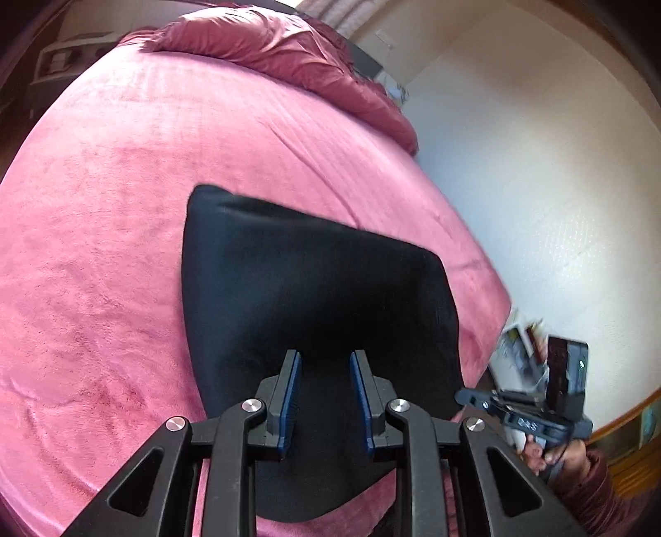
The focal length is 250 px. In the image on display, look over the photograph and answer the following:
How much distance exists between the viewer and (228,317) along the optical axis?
0.179 metres

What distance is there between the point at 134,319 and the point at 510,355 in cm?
191.3

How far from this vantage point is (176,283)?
0.627 feet

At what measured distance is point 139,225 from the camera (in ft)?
0.624

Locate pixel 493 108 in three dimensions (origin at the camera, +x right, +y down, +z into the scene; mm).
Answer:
(1365, -1450, 1317)

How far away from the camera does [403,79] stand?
1739 mm

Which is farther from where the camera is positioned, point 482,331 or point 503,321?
point 503,321

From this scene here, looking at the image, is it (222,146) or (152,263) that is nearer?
(152,263)

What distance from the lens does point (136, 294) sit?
0.538 feet

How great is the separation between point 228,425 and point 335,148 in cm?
66.4

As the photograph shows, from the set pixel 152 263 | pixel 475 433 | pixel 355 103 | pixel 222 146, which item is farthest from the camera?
pixel 355 103

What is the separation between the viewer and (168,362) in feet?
0.518

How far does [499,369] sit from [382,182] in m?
1.584

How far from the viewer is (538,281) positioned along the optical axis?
1.325 m

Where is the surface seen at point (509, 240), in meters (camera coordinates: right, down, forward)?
(1.325, -0.342, 1.451)

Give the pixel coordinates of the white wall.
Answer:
(537,186)

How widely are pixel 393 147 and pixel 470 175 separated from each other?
888 mm

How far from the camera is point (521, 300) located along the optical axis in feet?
4.681
